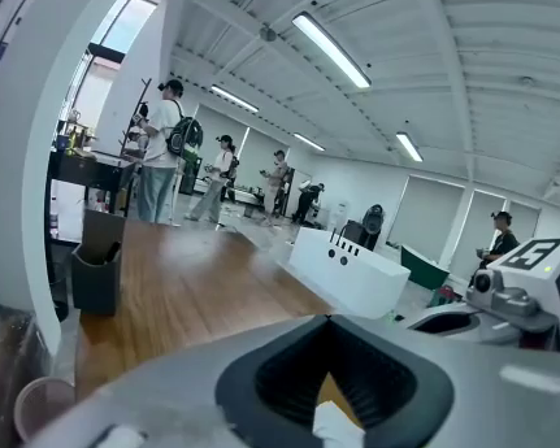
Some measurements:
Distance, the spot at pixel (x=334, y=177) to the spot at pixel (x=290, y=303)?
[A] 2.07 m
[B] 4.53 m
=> [B] 4.53 m
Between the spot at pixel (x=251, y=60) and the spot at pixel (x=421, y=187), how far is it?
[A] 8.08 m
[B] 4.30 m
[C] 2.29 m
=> [B] 4.30 m
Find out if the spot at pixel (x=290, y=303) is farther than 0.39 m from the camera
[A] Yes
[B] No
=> [A] Yes
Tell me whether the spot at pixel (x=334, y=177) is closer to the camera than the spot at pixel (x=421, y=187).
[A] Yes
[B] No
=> [B] No
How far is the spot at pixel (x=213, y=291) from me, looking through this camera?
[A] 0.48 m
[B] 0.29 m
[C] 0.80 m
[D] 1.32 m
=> [A] 0.48 m
